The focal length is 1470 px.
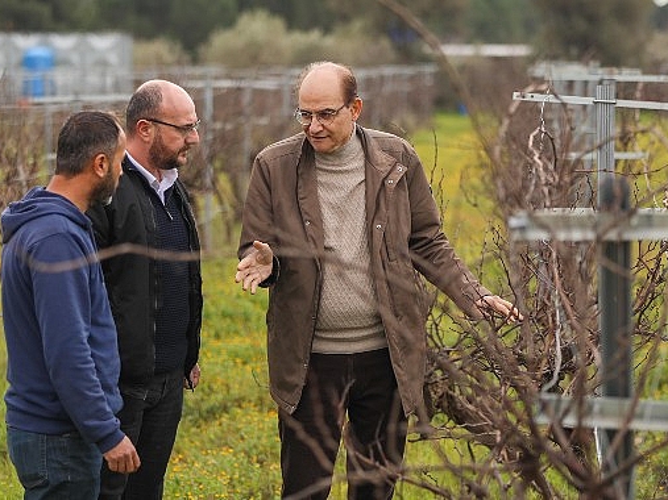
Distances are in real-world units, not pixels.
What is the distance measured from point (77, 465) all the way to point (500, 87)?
2001cm

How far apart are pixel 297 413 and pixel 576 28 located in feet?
141

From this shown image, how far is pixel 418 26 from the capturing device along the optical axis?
258 cm

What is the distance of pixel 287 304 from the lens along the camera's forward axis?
490 centimetres

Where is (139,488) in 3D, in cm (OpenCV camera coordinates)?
(-68, 83, 513)

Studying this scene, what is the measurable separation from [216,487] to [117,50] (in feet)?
154

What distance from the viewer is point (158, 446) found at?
507cm

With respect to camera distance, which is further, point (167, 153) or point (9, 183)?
point (9, 183)

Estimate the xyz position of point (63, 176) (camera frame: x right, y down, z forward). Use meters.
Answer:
(-0.77, -0.21, 4.20)

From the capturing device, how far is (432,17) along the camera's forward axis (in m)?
61.2

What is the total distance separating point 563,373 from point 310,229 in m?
1.08

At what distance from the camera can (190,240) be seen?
507 centimetres

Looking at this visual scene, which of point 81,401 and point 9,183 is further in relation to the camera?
point 9,183

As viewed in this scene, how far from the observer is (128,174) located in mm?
4845

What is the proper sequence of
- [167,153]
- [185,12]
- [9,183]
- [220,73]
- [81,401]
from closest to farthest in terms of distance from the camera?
[81,401] < [167,153] < [9,183] < [220,73] < [185,12]

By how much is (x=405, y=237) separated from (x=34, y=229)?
1.36 m

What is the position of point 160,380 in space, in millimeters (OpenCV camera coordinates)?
(-583, 440, 4934)

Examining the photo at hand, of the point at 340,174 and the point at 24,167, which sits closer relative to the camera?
the point at 340,174

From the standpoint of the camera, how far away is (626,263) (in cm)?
282

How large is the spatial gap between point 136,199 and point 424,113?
37.7 m

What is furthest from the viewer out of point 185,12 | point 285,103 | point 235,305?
point 185,12

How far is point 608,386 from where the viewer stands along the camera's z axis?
2.91 m

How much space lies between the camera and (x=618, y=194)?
277cm
